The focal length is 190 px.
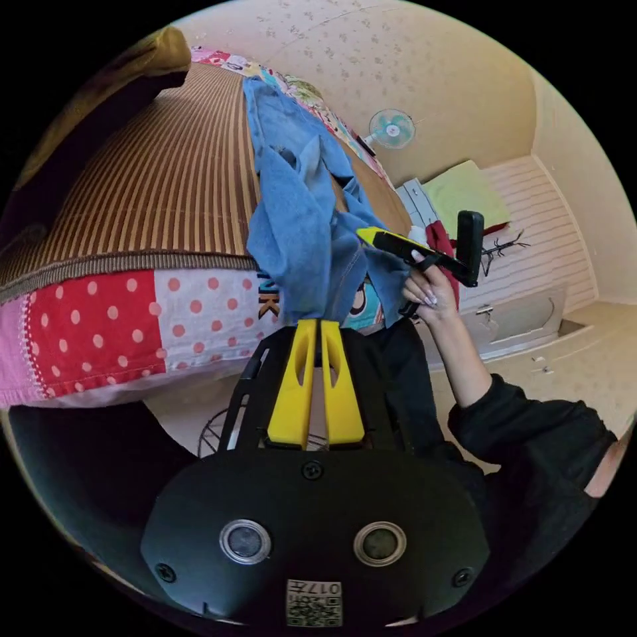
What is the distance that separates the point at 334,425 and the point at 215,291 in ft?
0.442

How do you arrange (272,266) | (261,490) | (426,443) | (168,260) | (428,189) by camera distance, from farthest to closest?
(428,189) → (426,443) → (272,266) → (168,260) → (261,490)

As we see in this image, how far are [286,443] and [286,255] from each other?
0.134m

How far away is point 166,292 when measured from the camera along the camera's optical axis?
4.27 inches

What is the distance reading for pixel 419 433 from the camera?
34.3 centimetres

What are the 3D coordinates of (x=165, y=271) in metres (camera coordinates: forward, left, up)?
(0.107, 0.115, 0.039)

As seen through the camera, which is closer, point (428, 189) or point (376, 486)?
point (376, 486)

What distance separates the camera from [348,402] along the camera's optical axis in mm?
73

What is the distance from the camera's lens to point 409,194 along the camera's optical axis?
1.784m

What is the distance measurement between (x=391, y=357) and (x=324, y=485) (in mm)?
466

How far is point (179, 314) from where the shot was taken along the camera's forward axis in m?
0.118

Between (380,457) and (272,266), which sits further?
(272,266)

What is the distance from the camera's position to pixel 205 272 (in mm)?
131

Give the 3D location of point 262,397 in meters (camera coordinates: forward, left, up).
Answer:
(0.073, 0.025, -0.030)

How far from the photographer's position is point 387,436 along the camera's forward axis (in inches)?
2.34

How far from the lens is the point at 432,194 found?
1.702 meters

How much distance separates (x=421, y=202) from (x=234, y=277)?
95.65 inches

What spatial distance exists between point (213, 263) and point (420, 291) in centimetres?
28.6

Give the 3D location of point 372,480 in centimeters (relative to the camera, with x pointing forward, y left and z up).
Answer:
(4.2, -1.5, -4.5)

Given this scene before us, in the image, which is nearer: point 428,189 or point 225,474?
point 225,474

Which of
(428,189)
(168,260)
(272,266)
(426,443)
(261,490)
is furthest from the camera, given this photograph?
(428,189)

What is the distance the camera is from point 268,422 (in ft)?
0.210

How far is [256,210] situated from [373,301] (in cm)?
25.6
